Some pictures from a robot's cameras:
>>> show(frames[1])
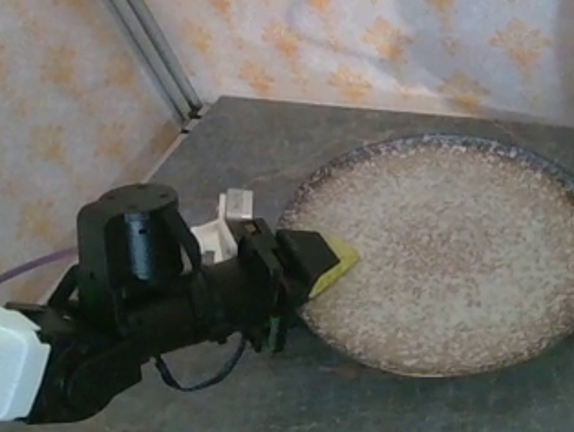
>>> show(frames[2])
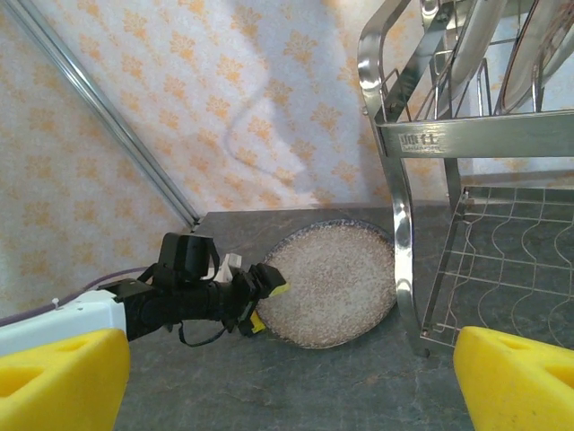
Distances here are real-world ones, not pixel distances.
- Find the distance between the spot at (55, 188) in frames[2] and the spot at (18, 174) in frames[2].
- approx. 6.7 cm
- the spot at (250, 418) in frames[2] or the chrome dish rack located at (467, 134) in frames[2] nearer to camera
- the chrome dish rack located at (467, 134) in frames[2]
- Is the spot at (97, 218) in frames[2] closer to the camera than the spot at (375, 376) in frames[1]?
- no
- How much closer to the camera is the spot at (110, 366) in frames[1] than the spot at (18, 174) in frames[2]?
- 17.2 cm
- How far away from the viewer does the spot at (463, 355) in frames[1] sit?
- approx. 53.3 cm
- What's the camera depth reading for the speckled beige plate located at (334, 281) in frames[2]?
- approx. 60.0 cm
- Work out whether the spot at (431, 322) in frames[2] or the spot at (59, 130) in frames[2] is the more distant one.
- the spot at (59, 130) in frames[2]
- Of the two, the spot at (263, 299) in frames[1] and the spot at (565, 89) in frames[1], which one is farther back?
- the spot at (565, 89) in frames[1]
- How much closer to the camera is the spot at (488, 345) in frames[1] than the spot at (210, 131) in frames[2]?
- 21.4 cm
